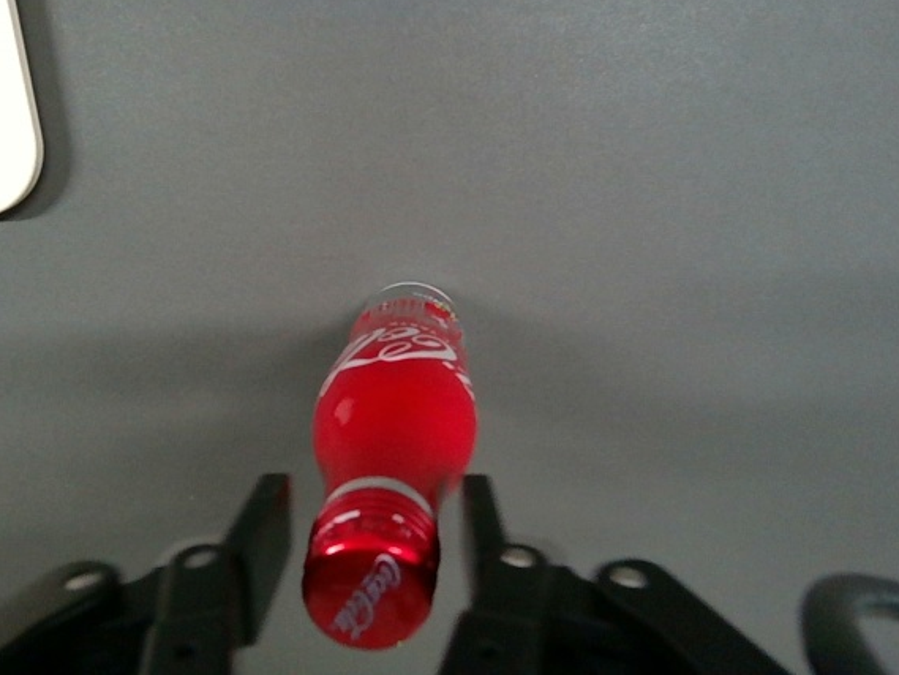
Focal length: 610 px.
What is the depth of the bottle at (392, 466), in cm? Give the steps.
True span ~ 3.9 cm
Edge pixels: (319, 461), (464, 471)
Span in the image = sqrt((464 - 319)**2 + (471 - 461)**2) = 145 px
Depth = focal length * true span / span in the image = 610 * 3.9 / 145 = 16.4 cm
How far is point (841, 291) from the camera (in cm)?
28.5
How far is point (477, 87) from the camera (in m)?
0.271
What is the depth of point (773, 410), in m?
0.298
